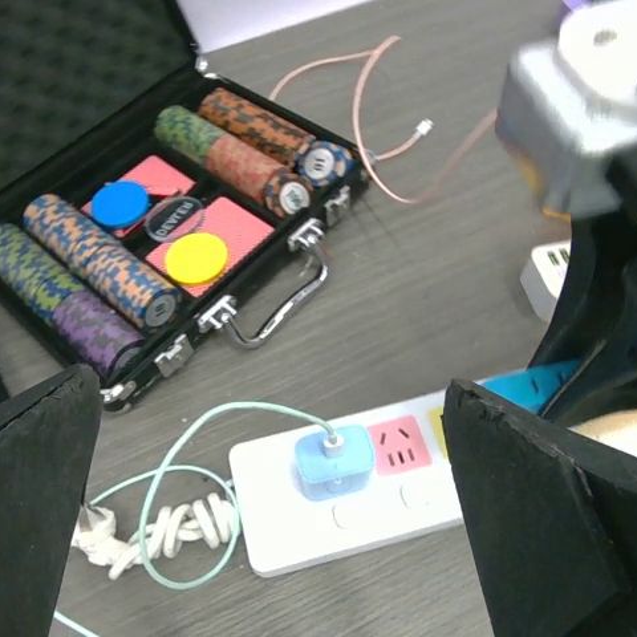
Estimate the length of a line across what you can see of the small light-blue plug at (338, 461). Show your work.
True span ≈ 4.3 cm
Opposite edges: (298, 471), (375, 452)
Apparent span = √((375 - 298)² + (471 - 452)²) = 79 px
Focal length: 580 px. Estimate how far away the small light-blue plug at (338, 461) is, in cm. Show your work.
Distance = focal length · true span / apparent span = 580 · 4.3 / 79 = 31.6 cm
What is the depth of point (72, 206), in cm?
49.3
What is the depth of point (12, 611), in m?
0.099
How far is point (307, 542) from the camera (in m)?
0.328
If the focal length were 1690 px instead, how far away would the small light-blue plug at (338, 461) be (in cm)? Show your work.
Distance = focal length · true span / apparent span = 1690 · 4.3 / 79 = 92.0 cm
